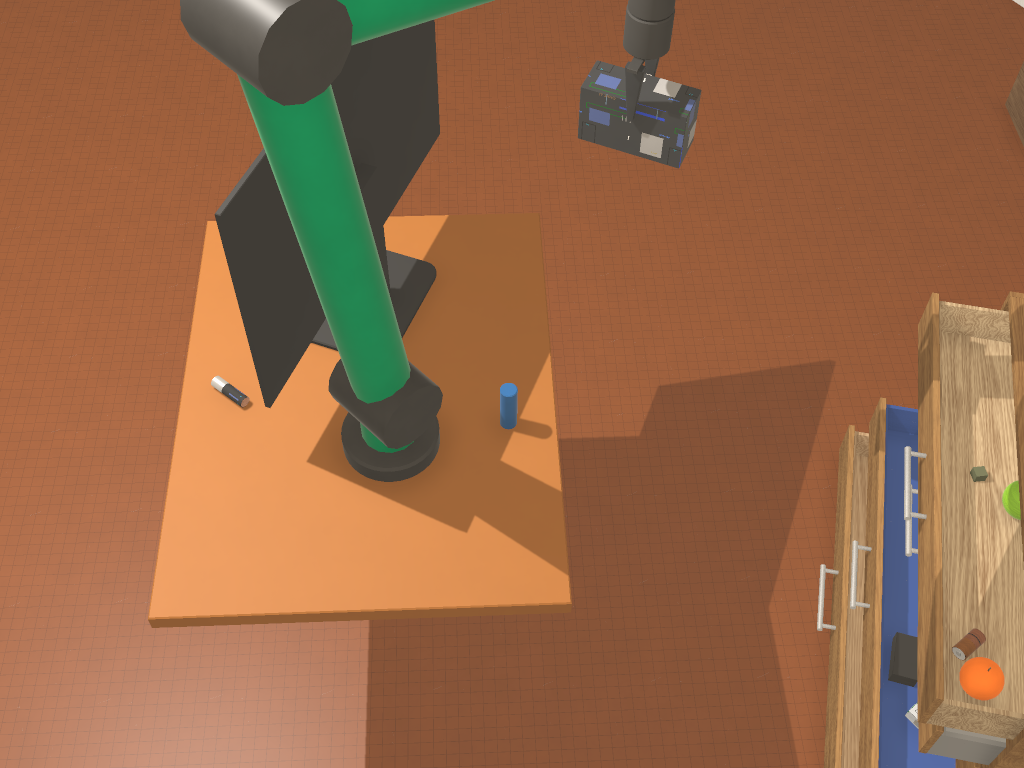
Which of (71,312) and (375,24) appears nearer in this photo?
(375,24)

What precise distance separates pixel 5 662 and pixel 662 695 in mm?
1281

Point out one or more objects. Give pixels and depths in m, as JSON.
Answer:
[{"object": "battery", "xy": [230, 391], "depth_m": 1.802}]

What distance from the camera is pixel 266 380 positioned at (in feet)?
5.365

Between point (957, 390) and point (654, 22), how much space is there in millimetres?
1010

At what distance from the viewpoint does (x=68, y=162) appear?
3.178 meters

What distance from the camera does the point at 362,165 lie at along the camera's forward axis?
1.722m

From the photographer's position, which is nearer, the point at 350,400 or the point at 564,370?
the point at 350,400

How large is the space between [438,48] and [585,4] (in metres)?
0.488

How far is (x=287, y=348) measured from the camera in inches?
65.82

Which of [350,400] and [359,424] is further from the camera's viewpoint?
[359,424]

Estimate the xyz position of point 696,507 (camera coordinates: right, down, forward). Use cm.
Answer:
(39.5, 26.5, 255.9)

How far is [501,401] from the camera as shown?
1739 millimetres

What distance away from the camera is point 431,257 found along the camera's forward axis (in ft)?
6.545

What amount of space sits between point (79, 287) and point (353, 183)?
1852 millimetres

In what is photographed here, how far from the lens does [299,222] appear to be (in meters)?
1.304

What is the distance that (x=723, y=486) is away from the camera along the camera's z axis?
2.592 m

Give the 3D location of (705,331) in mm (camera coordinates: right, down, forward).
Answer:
(462, -125, 2852)
